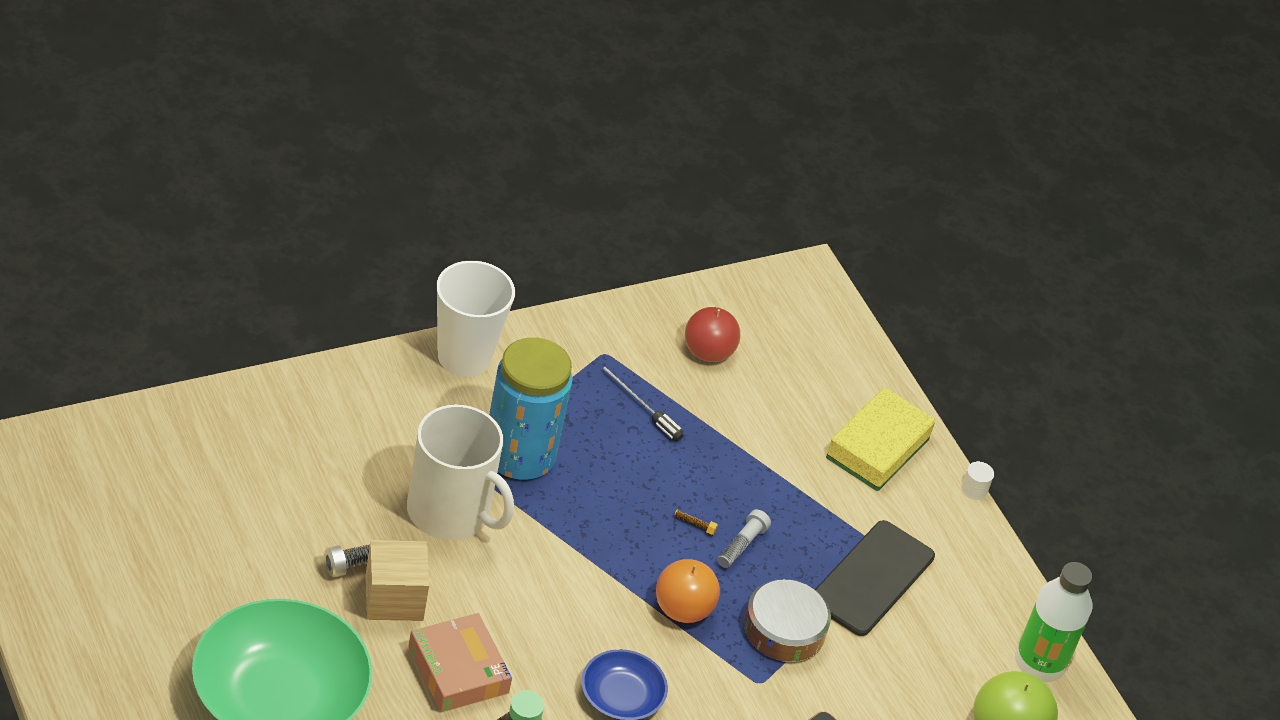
Question: The bolt at (697, 522) — depth?
1: 3.05 m
2: 14.54 m
3: 1.40 m
4: 6.66 m
Answer: 1

Question: Taking depth into account, what's the distance between the bolt at (697, 522) and the sponge at (880, 439)?
1: 0.16 m
2: 0.23 m
3: 0.11 m
Answer: 2

Question: i need the depth for the box at (460, 662)
1: 4.82 m
2: 2.86 m
Answer: 2

Question: What depth does the camera see the sponge at (880, 439) at?
1: 6.46 m
2: 13.29 m
3: 27.36 m
4: 3.14 m
Answer: 4

Question: What's the straight distance from the phone at (874, 576) over to the point at (551, 289)?
1: 0.86 m
2: 2.47 m
3: 1.45 m
4: 4.20 m
Answer: 3

